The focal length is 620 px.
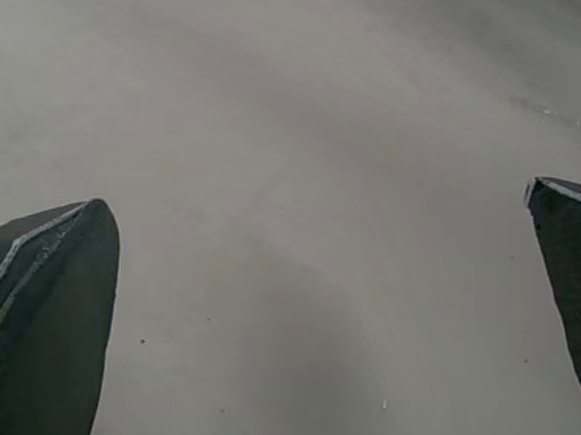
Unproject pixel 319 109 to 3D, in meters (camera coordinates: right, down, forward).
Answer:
(0.009, -0.034, 0.188)

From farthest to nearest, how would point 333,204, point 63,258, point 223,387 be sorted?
point 333,204 > point 223,387 > point 63,258

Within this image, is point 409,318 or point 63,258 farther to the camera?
point 409,318

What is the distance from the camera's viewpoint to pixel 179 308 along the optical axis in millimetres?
133

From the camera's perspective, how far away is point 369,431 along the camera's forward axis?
0.429 ft

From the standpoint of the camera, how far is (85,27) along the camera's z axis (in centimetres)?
17.7

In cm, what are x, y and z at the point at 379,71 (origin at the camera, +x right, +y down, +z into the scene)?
(3.1, -5.1, 21.1)

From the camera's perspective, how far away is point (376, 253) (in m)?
0.158

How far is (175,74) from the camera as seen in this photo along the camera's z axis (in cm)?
17.7

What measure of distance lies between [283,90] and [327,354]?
0.284ft

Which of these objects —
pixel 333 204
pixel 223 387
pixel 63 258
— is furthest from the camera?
pixel 333 204

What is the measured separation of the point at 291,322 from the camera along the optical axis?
14.0 centimetres

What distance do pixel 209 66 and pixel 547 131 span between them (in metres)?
0.125

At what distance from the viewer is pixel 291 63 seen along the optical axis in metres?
0.198

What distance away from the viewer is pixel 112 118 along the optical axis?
16.0 centimetres

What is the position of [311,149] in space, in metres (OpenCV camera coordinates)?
(0.006, -0.020, 0.176)

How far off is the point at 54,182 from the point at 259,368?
0.212 ft

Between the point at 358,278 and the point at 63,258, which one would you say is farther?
the point at 358,278

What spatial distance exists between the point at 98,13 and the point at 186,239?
8.5 cm

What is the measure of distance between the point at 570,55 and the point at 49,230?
9.82 inches

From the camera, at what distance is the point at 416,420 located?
13.5cm

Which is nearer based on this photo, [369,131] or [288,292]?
[288,292]
